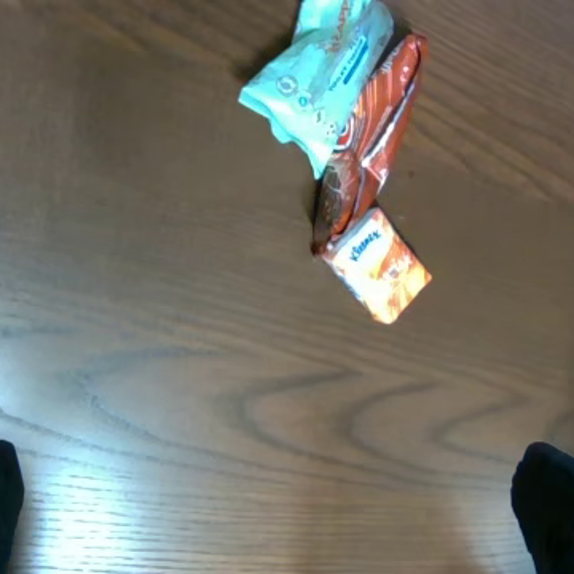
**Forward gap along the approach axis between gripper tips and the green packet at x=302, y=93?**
Approximately 28.2 cm.

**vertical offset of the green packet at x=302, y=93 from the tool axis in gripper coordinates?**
3.9 cm up.

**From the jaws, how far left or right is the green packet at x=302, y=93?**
2.4 cm right.

